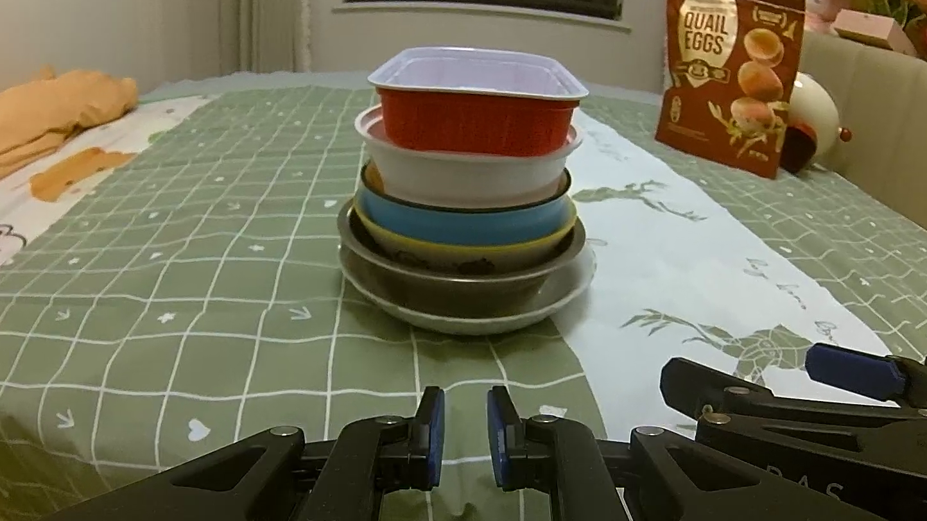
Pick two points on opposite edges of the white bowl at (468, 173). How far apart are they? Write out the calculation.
Actual size ≈ 11.9 cm
Edge pixels: (364, 150), (562, 174)
Size in the image = √((562 − 364)² + (174 − 150)²) = 199 px
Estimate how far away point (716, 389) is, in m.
0.14
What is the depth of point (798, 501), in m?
0.06
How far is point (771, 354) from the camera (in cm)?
30.1
